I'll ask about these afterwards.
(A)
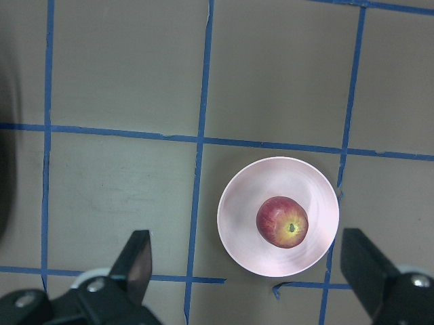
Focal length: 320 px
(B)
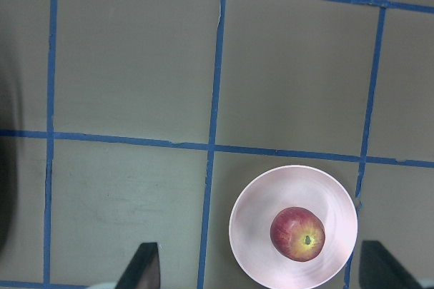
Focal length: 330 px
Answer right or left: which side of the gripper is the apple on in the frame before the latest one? Right.
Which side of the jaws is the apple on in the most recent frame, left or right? Right.
